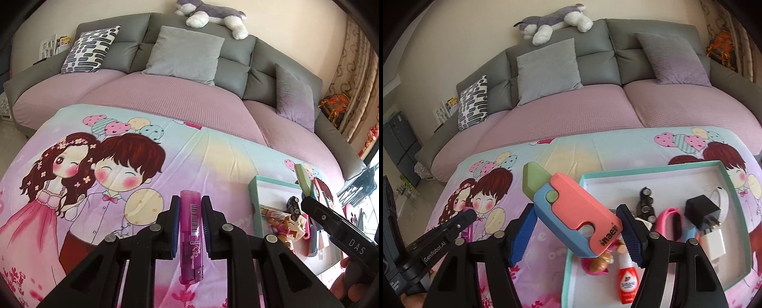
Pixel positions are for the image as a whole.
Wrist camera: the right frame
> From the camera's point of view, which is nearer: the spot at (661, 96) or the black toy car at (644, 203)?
the black toy car at (644, 203)
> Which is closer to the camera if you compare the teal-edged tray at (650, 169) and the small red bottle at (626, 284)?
The small red bottle, it seems.
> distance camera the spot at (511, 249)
The spot at (511, 249) sits about 6.6 cm away.
